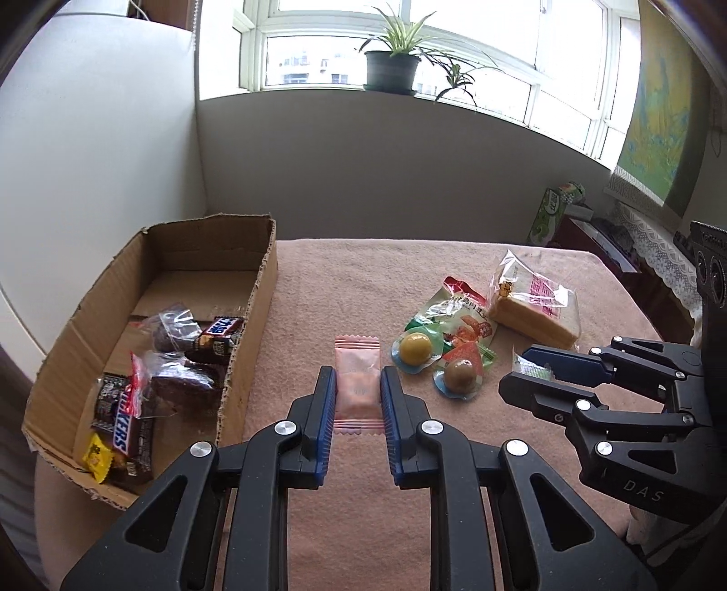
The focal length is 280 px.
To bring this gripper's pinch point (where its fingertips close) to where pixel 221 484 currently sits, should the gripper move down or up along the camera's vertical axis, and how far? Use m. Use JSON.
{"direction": "down", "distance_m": 0.017}

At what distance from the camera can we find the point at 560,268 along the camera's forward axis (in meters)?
0.35

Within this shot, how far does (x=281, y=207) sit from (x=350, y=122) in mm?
296

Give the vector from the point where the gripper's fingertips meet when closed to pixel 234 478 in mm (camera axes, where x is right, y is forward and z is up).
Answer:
(-34, -70, -14)

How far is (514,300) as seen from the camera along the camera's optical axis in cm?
23.1

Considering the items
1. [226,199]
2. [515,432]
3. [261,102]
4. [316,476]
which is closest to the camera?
[316,476]

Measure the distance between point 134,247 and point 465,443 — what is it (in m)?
0.32

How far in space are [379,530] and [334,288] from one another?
215 mm

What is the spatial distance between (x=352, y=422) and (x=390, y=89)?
73.7cm

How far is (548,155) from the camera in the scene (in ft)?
2.24

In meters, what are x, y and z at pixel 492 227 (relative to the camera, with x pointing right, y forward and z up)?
(0.465, 0.867, 0.257)

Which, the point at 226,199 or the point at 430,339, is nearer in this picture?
the point at 430,339

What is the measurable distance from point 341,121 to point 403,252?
468mm

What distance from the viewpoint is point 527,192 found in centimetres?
78.2

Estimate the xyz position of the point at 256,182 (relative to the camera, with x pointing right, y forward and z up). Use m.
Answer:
(-0.266, 0.653, 0.315)

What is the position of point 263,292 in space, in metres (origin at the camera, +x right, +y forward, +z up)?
(-0.073, 0.206, 0.007)

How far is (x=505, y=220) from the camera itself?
85.1 centimetres

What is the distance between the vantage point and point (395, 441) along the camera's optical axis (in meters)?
0.07

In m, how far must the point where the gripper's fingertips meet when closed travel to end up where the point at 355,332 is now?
0.11

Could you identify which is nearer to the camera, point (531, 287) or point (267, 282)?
point (267, 282)

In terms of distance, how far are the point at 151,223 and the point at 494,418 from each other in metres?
0.57

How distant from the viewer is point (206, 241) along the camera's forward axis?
0.26 meters

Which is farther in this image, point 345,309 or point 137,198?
point 137,198

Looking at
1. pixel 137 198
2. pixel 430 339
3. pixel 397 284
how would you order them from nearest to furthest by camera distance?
pixel 430 339 < pixel 397 284 < pixel 137 198

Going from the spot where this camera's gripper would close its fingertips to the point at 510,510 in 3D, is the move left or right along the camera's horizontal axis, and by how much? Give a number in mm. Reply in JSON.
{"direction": "right", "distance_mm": 38}

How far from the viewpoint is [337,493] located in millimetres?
139

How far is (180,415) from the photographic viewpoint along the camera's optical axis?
155 millimetres
